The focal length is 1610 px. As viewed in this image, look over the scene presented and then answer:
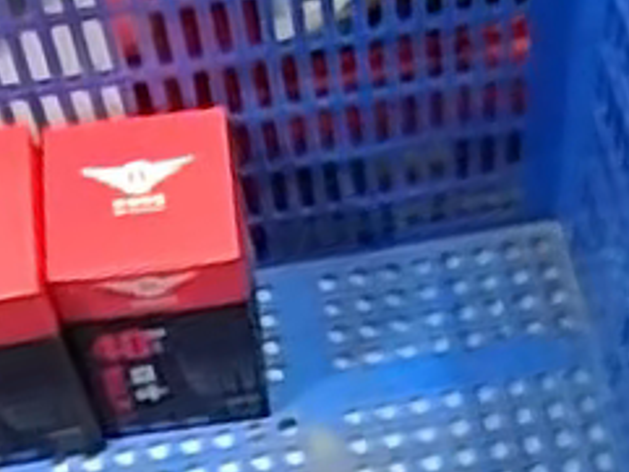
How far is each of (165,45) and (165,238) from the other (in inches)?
4.86

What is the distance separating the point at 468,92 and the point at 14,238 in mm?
328

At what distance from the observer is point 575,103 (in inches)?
43.02

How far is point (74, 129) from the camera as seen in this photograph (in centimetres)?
104.6

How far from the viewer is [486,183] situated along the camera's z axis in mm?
1245

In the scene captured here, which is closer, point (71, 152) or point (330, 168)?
point (71, 152)

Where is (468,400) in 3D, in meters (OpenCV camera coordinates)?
(0.113, 0.121, 1.175)

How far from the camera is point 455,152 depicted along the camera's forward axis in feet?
3.958

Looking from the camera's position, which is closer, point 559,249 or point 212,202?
point 212,202

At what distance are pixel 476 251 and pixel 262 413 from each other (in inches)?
8.36

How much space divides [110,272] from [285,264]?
0.878 ft

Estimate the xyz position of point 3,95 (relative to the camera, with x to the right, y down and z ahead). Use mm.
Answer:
(-197, -89, 1039)

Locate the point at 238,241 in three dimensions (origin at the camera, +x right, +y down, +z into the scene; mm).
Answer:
(-47, 3, 1008)

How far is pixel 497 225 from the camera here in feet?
4.123

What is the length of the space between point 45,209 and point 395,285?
325 millimetres

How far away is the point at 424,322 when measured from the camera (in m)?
1.219

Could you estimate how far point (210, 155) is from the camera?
1.036 metres

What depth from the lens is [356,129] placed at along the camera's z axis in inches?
44.21

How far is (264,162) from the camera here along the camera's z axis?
1.136 meters

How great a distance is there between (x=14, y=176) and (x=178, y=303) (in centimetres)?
13.0
